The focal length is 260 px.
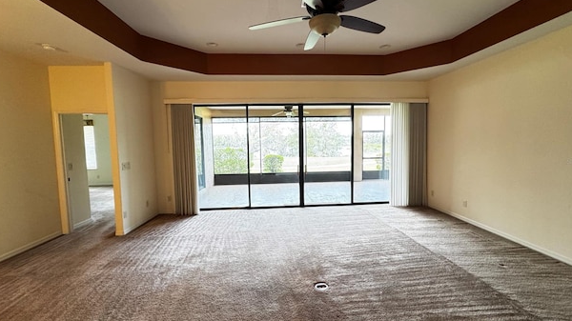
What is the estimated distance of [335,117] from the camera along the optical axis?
786 cm

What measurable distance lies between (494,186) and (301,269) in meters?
3.24

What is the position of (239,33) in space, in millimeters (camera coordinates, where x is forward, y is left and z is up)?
(3809, 667, 1846)

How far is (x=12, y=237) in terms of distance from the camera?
3.55 m

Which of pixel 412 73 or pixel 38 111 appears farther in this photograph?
pixel 412 73

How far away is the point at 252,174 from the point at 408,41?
544 cm

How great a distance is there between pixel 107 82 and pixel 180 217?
264 cm

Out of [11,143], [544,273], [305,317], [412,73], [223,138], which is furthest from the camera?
[223,138]

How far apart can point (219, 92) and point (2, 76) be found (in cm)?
294

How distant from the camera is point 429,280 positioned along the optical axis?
8.70ft

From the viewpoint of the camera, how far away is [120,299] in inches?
97.9

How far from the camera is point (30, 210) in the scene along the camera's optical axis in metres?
3.83

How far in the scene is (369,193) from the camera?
7063mm

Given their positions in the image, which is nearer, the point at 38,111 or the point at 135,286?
the point at 135,286

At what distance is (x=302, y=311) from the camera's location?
7.32ft

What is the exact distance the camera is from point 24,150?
376 cm

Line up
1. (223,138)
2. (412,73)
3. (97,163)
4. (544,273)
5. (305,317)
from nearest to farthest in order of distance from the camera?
(305,317)
(544,273)
(412,73)
(223,138)
(97,163)

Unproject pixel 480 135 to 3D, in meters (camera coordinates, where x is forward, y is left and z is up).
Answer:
(4.10, -3.13, 0.40)

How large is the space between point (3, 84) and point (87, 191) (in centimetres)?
221

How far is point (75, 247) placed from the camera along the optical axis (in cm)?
379

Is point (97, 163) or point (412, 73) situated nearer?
point (412, 73)

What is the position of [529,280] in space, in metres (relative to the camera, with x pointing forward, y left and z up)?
(2.59, -2.50, -1.23)

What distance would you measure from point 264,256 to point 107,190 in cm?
753
